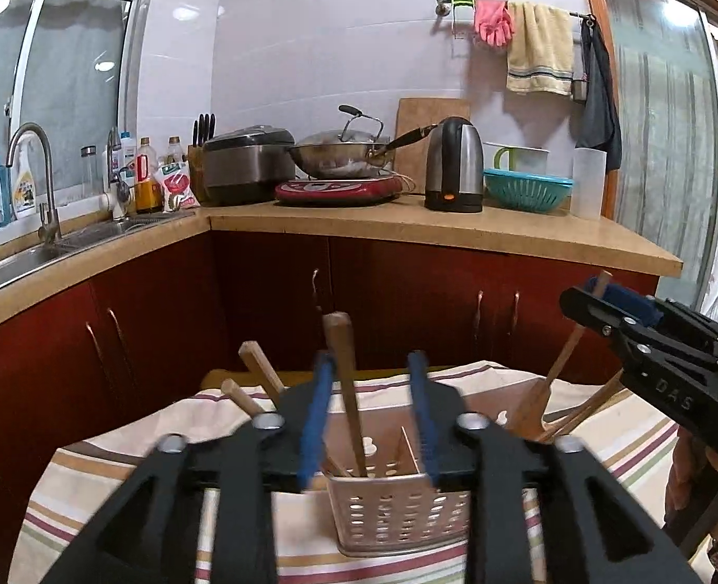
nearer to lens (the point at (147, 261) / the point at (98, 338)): The point at (98, 338).
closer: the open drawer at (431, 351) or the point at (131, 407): Open drawer not found.
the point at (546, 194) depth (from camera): 72.8 centimeters.
